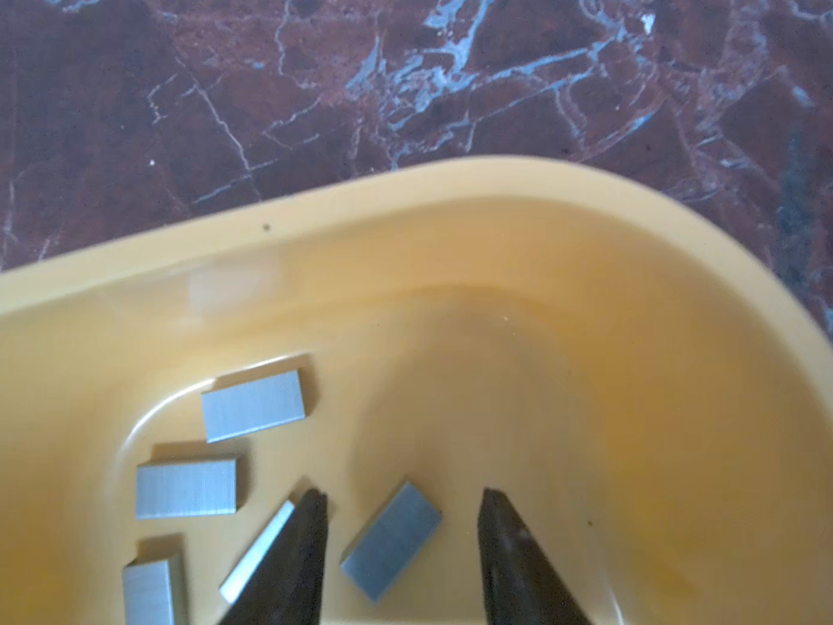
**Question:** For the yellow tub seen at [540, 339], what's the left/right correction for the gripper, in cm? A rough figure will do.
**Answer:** It comes to 4cm to the right.

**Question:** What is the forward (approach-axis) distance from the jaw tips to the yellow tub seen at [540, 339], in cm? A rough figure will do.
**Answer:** That'd be 3cm.

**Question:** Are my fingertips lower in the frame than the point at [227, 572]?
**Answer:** No.

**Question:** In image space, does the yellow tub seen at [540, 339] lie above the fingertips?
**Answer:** Yes.

